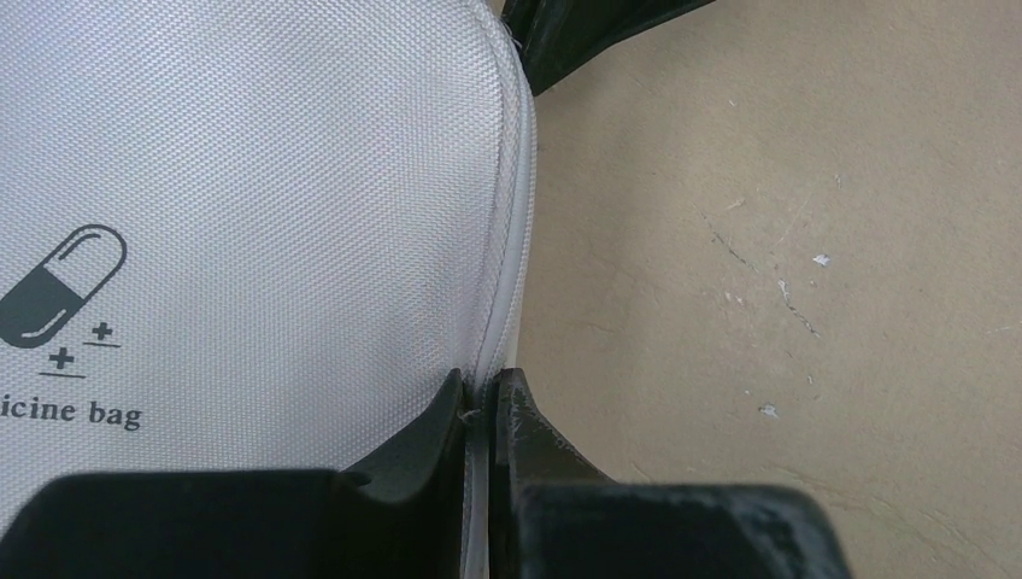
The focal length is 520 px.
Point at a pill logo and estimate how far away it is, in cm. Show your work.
Position in the image: (40, 304)
Opposite edges: (38, 263), (80, 308)
Size in the image = √((80 − 38)² + (308 − 263)²) = 62 px
Actual size ≈ 1.8 cm
Depth = focal length × actual size ÷ size in the image = 520 × 1.8 ÷ 62 = 15.1 cm
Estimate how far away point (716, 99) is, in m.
0.235
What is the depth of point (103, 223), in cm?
14.6
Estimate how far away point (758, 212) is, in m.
0.232
